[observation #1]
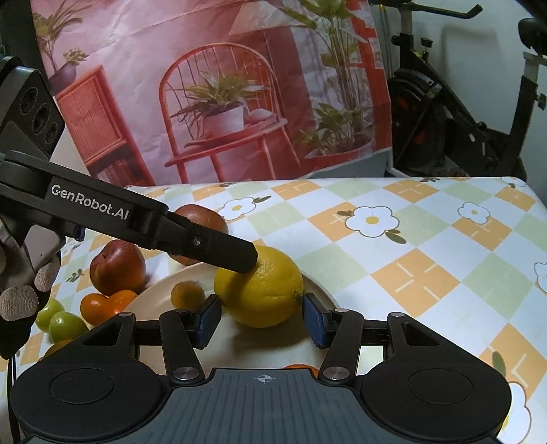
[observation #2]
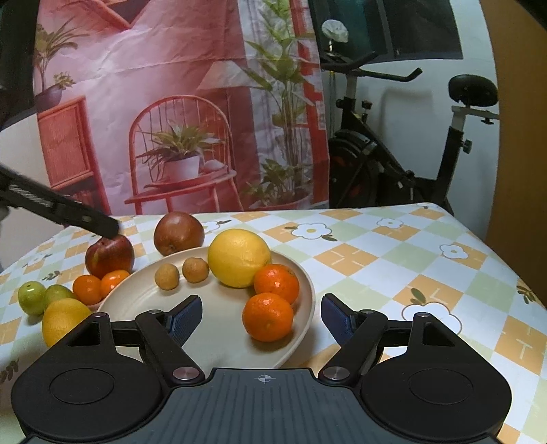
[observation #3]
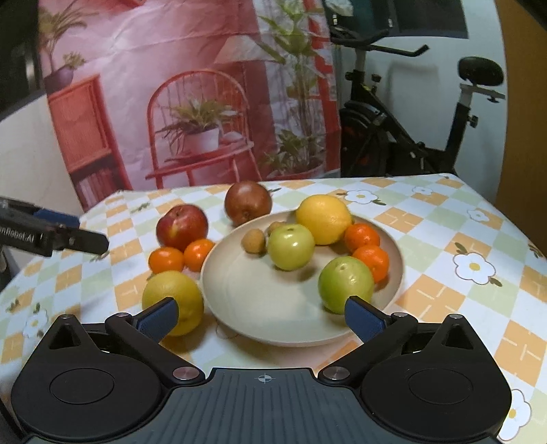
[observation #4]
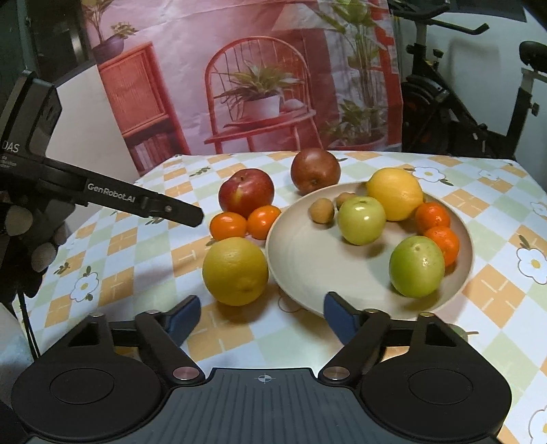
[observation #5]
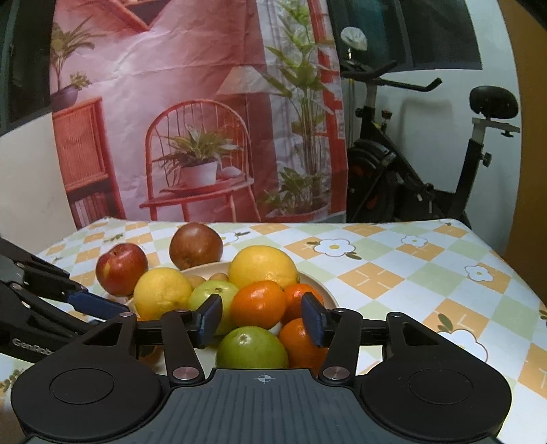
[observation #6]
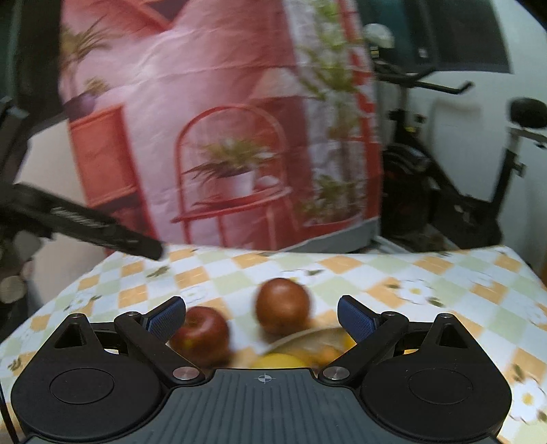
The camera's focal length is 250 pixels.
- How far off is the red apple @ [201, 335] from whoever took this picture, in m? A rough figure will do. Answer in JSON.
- {"estimate_m": 0.22}
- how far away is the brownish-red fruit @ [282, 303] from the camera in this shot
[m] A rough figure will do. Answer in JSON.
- {"estimate_m": 0.25}
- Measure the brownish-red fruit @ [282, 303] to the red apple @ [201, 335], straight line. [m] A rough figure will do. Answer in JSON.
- {"estimate_m": 0.09}
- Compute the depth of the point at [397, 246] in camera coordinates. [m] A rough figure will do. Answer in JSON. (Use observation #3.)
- {"estimate_m": 0.22}
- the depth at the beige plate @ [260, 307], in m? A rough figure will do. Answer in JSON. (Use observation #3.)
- {"estimate_m": 0.22}
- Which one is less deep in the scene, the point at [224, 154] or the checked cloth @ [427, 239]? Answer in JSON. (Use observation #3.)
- {"estimate": "checked cloth @ [427, 239]"}
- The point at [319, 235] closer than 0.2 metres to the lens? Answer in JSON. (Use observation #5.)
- {"estimate": false}
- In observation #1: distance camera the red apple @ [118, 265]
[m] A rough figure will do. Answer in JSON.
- {"estimate_m": 0.22}
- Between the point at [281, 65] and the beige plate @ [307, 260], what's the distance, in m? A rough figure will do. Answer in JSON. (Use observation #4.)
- {"estimate_m": 0.86}
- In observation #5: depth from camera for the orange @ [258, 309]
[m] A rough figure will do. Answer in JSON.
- {"estimate_m": 0.16}
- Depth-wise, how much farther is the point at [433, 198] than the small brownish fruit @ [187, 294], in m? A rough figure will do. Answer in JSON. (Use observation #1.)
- {"estimate_m": 0.05}
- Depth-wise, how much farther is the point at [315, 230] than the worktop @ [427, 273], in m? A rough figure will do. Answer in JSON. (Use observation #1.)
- {"estimate_m": 0.09}
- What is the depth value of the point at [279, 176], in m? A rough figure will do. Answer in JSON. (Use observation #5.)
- {"estimate_m": 1.07}
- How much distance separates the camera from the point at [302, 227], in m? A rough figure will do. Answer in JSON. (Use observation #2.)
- {"estimate_m": 0.37}
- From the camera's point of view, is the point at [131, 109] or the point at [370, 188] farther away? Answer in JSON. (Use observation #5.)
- {"estimate": "point at [370, 188]"}
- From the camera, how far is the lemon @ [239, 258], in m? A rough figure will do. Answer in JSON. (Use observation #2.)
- {"estimate_m": 0.22}
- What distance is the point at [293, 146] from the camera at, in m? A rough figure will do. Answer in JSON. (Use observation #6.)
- {"estimate_m": 0.92}
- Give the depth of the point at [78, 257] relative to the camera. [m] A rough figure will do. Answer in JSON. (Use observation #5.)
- {"estimate_m": 0.40}
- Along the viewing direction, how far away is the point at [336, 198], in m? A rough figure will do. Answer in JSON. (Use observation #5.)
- {"estimate_m": 1.22}
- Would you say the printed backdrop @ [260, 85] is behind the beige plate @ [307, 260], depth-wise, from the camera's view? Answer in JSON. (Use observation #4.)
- {"estimate": true}
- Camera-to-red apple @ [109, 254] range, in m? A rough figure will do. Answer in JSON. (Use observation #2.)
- {"estimate_m": 0.26}
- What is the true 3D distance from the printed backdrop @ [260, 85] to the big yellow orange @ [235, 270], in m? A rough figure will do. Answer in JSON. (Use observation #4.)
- {"estimate_m": 0.86}
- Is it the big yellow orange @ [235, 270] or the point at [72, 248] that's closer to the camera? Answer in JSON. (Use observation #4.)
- {"estimate": "big yellow orange @ [235, 270]"}
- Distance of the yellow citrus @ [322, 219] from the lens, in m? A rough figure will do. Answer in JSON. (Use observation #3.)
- {"estimate_m": 0.26}
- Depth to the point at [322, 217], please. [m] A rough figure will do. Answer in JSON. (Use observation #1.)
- {"estimate_m": 0.27}
